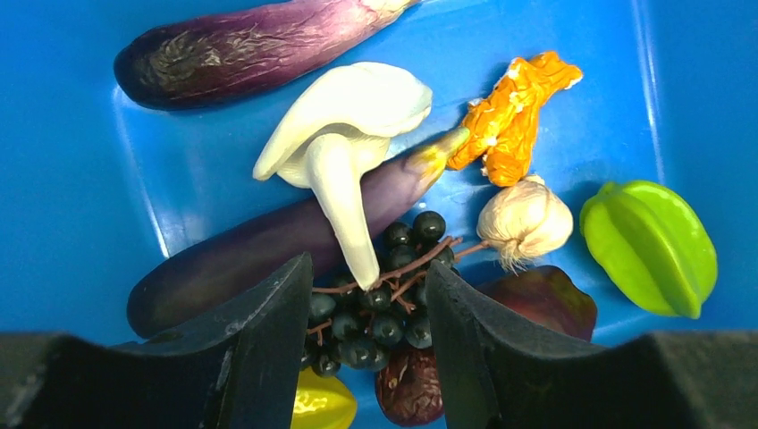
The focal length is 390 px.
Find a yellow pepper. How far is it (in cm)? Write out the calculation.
Location: (501, 120)
Edge pixels: (483, 163), (548, 51)
Apparent size = √((548 - 483)² + (163 - 51)²) = 129 px
Actual size ≈ 7.5 cm
Depth = focal length · actual size / apparent size = 390 · 7.5 / 129 = 22.7 cm
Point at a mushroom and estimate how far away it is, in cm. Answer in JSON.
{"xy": [364, 103], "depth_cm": 19.1}
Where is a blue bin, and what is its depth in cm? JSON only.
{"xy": [127, 182], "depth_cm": 22.2}
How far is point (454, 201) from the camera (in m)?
0.244
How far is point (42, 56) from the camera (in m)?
0.171
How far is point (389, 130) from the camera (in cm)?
19.2
